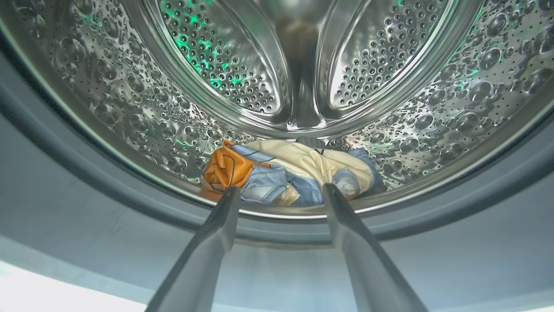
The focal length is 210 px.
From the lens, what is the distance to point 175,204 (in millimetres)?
181

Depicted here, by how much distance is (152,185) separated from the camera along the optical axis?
17.8 cm
